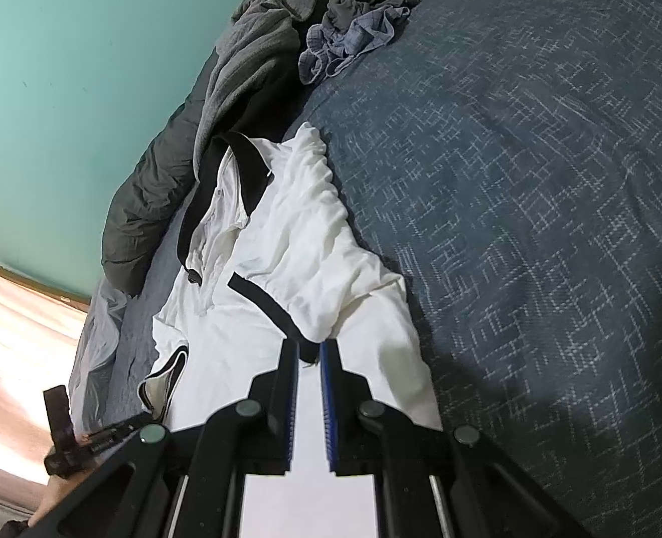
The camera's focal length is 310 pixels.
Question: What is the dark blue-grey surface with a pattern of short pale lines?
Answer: It is a bed sheet or cover spread over a bed.

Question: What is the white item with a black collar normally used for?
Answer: Wearing on the upper body

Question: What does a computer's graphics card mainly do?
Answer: It processes and produces the images shown on the screen.

Question: Which of these two is further from the camera: point (243, 251), point (97, 110)? Answer in a sentence.
Answer: Point (97, 110) is further.

Question: Farther one, the crumpled blue checked garment seen at (353, 41) or point (363, 274)? Answer in a sentence.
Answer: It's the crumpled blue checked garment seen at (353, 41).

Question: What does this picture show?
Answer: A white shirt with black trim lies on a dark patterned bed sheet in front of a black gripper, with bunched-up bedding and clothes by a green wall.

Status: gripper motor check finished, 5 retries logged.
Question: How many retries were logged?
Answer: 5 retries

Question: what depth is point (247, 82) at
Use inches. Round it. Tell me briefly.
Answer: 16 inches, roughly.

Question: Based on this photo, what's the distance between point (474, 319) and the crumpled blue checked garment seen at (353, 41) (inches)? Round it. Tell me briefly.
Answer: Looks like 14 inches.

